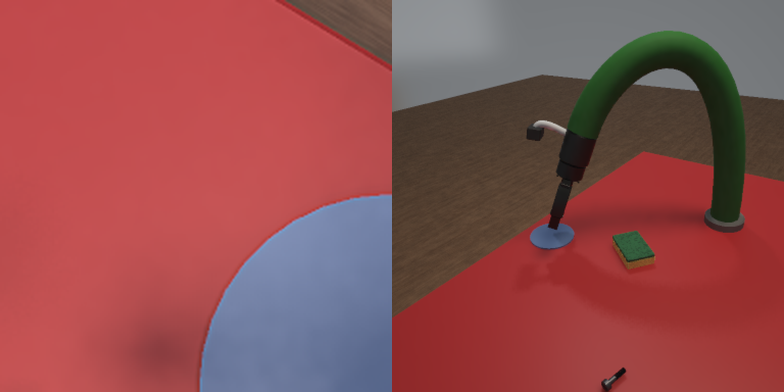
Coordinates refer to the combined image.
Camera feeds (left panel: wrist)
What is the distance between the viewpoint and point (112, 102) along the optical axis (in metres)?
0.256

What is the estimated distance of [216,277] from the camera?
241 millimetres

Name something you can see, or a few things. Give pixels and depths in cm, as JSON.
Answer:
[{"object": "coaster", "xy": [389, 375], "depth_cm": 22.2}]

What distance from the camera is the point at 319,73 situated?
0.243 meters

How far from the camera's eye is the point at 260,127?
24.4 centimetres

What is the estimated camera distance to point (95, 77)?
0.258 m

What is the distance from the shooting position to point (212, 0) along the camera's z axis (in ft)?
0.832
